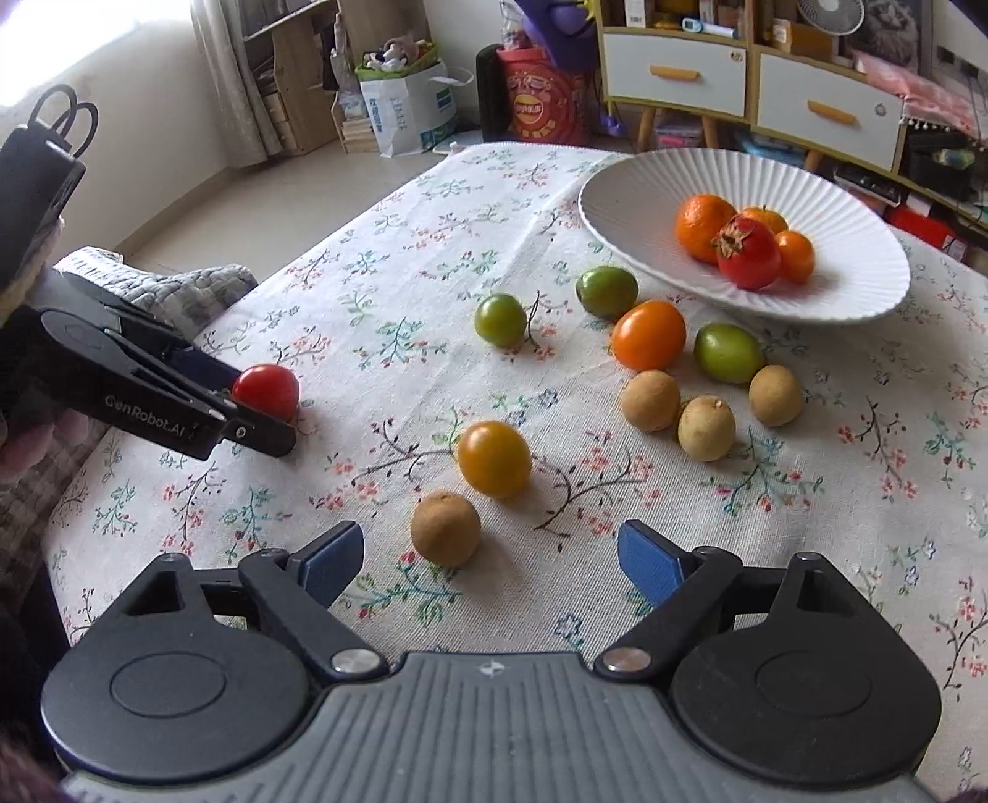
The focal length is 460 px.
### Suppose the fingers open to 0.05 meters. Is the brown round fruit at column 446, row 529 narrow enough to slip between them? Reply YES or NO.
YES

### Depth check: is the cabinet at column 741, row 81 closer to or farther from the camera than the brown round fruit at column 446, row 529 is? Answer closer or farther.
farther

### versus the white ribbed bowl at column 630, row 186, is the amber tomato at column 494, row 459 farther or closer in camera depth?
closer

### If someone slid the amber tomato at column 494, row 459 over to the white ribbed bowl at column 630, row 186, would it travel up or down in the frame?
up

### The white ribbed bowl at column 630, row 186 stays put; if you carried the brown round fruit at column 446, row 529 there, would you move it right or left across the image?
right

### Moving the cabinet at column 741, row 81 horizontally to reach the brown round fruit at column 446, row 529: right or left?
left

